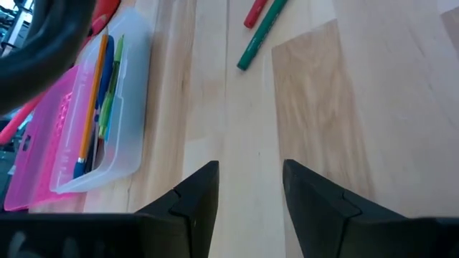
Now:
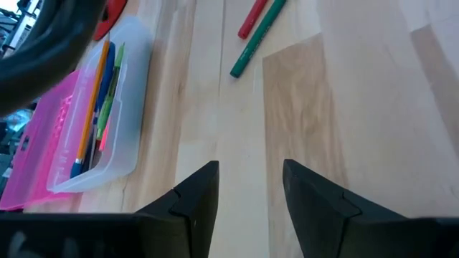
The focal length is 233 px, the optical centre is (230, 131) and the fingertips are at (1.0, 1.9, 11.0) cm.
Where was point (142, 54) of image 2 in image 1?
[142, 47]
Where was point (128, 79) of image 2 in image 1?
[129, 74]
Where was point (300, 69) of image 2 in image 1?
[313, 59]
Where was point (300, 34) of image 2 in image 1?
[312, 21]
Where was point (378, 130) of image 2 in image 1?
[405, 125]
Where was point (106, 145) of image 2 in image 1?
[109, 143]
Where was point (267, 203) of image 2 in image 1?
[281, 204]
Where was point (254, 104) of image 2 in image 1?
[263, 98]
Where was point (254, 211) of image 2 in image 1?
[266, 212]
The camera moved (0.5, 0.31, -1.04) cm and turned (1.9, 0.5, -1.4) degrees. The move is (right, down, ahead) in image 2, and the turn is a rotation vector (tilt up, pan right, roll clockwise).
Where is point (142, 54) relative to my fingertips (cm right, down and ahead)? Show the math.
Match in image 1: (142, 47)
Lens distortion: small
Corrected for the turn = (142, 47) rotated by (-1.9, -0.5, 1.4) degrees = (143, 53)
Parallax in x = 143 - 142 = 1 px, too small to triangulate
Depth by eye ≈ 30.2 cm
Right of the camera ≈ -11.6 cm
Down from the camera ≈ -10.1 cm
Offset = (right, down, depth) - fingertips = (-11.6, -10.1, 30.2) - (1.0, 1.9, 11.0) = (-12.6, -12.0, 19.2) cm
Would the fingertips close on that exact spot? no
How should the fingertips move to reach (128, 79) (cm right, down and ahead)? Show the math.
Match in image 1: (129, 74)
Lens distortion: small
Corrected for the turn = (129, 74) rotated by (-1.9, -0.5, 1.4) degrees = (129, 79)
Parallax in x = 129 - 128 = 1 px, too small to triangulate
Depth by eye ≈ 26.2 cm
Right of the camera = (x - centre x) * depth / focal length = (128 - 230) * 26.2 / 233 = -11.5 cm
Down from the camera = (y - centre y) * depth / focal length = (79 - 131) * 26.2 / 233 = -5.8 cm
Offset = (right, down, depth) - fingertips = (-11.5, -5.8, 26.2) - (1.0, 1.9, 11.0) = (-12.5, -7.7, 15.2) cm
Would the fingertips close on that exact spot? no
